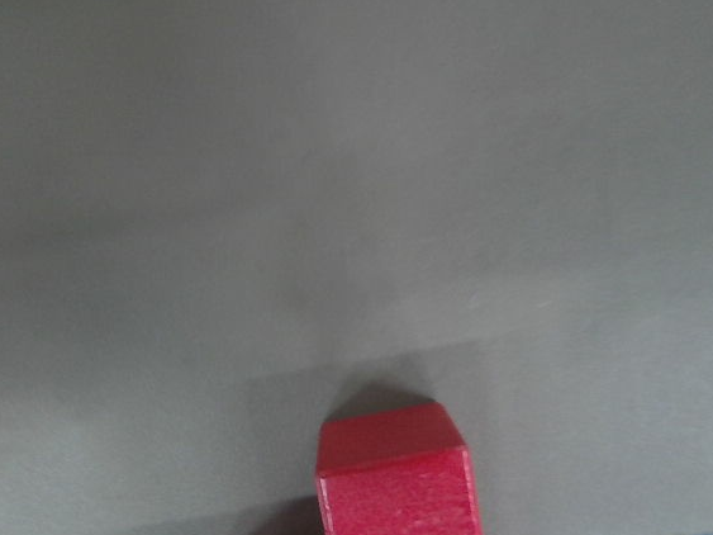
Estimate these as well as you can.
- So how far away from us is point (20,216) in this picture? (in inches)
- 9.0 inches
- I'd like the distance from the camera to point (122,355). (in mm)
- 234 millimeters
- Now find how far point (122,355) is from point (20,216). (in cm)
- 6.6 centimeters
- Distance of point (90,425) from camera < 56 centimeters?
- yes
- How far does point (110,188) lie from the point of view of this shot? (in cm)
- 22.9 centimeters
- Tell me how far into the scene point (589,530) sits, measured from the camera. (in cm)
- 24.4 centimeters
